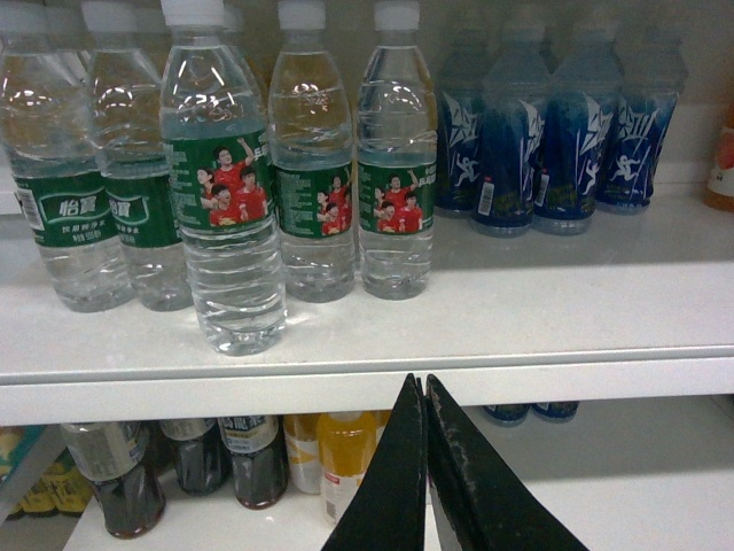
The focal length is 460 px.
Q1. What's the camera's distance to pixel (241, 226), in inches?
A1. ~11.0in

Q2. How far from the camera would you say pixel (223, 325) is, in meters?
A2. ~0.317m

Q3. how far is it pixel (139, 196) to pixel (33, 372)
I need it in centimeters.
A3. ~14.2cm

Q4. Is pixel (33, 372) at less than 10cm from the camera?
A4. No

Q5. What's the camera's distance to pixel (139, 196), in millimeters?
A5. ~326mm

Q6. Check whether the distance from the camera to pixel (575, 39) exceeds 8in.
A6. Yes

